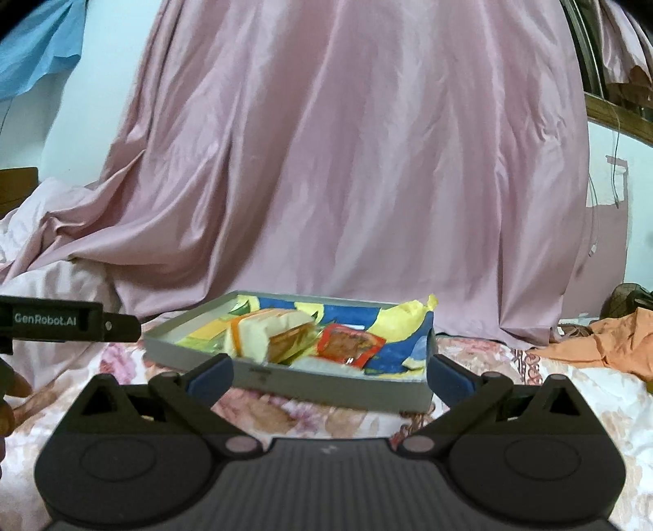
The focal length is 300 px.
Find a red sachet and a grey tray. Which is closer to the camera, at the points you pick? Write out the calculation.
Red sachet: at (351, 341), depth ≈ 35.8 cm
Grey tray: at (327, 382), depth ≈ 26.5 cm
Depths: 26.5 < 35.8
Answer: grey tray
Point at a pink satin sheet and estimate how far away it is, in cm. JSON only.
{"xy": [347, 163], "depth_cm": 54.4}
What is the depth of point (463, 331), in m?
0.56
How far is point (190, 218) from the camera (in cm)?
50.3
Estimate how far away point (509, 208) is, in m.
0.55
